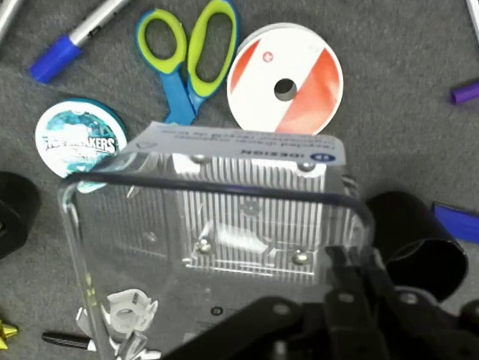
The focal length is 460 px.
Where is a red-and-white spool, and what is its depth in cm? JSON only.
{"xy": [282, 52], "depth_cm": 38.2}
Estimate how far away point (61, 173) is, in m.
0.423
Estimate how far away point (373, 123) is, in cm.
44.3
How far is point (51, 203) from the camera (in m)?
0.457
